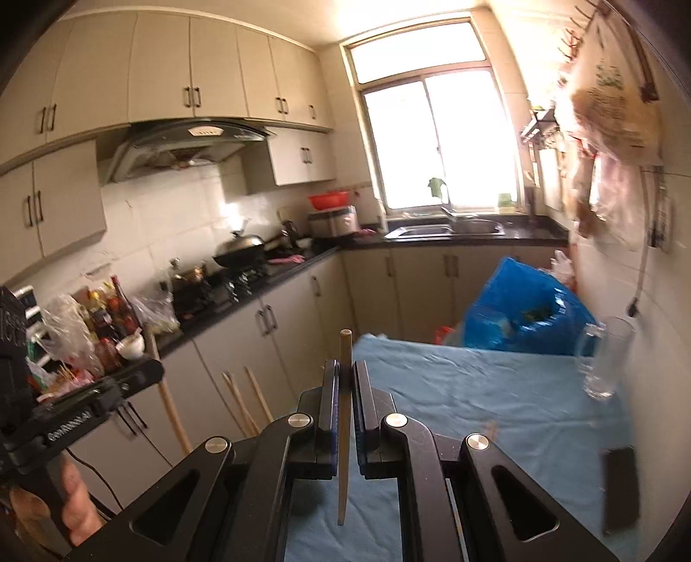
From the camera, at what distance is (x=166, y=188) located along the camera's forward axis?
3.903 feet

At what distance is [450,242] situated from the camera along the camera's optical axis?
138.7 cm

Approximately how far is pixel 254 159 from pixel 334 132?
2.679ft

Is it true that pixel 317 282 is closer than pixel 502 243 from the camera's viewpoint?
No

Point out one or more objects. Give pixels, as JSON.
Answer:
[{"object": "pale chopstick", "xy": [344, 428]}]

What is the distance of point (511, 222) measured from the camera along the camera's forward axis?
1526mm

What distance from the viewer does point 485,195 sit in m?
1.669

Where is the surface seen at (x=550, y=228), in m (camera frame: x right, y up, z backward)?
(1.294, 0.433, -1.216)

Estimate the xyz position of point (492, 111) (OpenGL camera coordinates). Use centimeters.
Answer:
(111.3, 136.9, -134.2)

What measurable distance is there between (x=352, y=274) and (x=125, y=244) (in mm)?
1444

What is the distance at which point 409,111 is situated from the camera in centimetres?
168.0

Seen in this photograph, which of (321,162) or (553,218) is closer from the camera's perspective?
(553,218)

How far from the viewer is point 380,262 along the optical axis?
1.668m

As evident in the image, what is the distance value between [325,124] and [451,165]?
1054 millimetres

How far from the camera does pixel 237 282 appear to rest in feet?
4.157

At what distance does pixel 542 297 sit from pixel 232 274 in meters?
1.404

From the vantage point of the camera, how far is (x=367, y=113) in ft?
6.041

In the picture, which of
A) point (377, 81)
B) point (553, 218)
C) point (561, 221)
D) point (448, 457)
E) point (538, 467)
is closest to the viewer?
point (448, 457)
